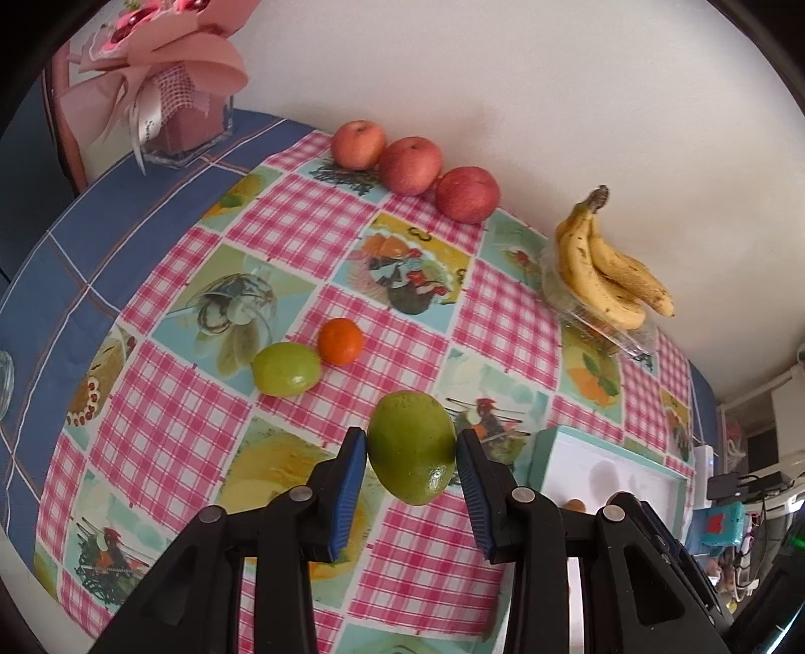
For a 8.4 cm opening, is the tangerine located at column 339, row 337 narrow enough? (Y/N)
Y
